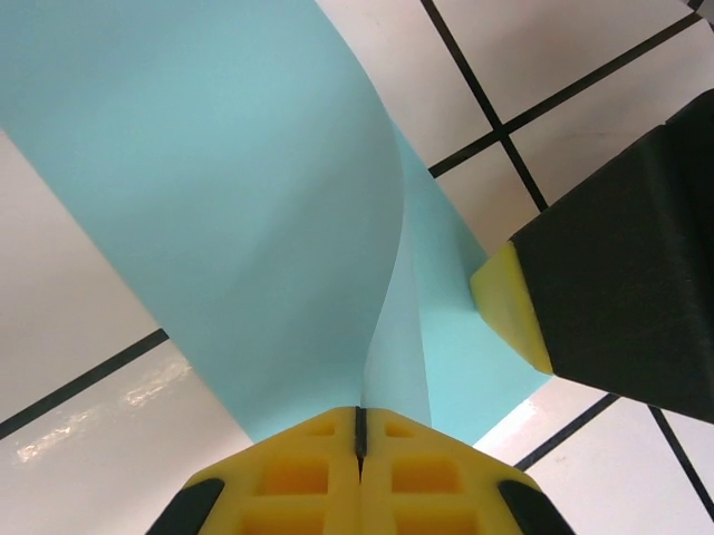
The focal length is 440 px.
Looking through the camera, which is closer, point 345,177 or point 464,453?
point 464,453

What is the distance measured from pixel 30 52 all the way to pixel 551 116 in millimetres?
165

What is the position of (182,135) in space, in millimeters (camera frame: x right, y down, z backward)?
(-52, -40, -132)

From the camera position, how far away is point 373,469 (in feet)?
0.215

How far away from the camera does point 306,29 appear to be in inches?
5.48

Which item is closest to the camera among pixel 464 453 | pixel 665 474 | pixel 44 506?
pixel 464 453

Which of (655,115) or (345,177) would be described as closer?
(345,177)

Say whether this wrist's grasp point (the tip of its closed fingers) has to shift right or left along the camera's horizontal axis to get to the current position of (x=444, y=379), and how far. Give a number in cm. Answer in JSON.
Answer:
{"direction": "right", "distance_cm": 2.8}

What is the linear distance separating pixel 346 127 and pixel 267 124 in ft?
0.082

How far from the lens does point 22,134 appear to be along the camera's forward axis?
12.4cm

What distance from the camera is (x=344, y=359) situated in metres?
0.139

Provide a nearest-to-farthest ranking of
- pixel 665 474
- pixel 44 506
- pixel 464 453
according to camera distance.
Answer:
1. pixel 464 453
2. pixel 44 506
3. pixel 665 474

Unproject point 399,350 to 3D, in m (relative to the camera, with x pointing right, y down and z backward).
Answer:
(0.015, 0.026, -0.143)

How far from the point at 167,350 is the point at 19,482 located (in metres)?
0.053

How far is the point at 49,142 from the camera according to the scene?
0.125 metres

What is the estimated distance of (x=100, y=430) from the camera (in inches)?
4.96

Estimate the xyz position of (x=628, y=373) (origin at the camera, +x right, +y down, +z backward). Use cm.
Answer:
(5.9, 2.2, -9.4)

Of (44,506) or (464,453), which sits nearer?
(464,453)

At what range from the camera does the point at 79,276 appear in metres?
0.126

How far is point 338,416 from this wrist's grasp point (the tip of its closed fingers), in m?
0.011

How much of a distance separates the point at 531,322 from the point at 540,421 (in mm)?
60

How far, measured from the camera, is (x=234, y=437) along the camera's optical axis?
0.132m

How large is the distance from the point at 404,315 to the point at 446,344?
17mm

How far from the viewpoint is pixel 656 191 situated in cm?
7.9

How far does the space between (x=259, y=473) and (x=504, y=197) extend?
12.0 centimetres

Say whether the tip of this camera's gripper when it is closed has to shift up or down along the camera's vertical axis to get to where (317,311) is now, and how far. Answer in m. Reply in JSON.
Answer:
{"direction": "up", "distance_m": 0.021}

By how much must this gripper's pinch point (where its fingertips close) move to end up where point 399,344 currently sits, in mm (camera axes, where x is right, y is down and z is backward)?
(13, -10, -49)
